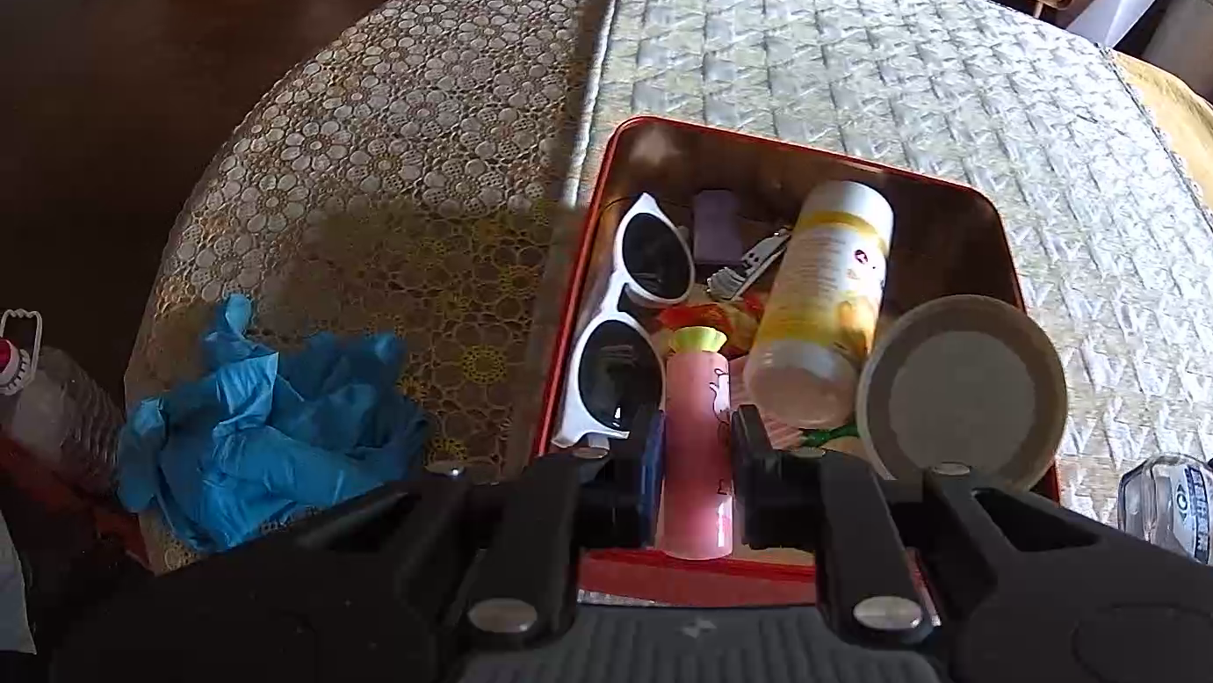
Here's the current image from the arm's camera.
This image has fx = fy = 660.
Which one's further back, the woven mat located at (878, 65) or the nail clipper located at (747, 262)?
The woven mat.
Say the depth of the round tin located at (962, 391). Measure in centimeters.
21.2 cm.
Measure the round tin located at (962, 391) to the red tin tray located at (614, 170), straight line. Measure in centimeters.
16.1 cm.
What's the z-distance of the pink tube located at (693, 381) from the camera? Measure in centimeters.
15.0 cm.
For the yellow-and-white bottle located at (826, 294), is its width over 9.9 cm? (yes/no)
No.
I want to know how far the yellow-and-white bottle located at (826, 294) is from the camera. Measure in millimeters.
245 mm.
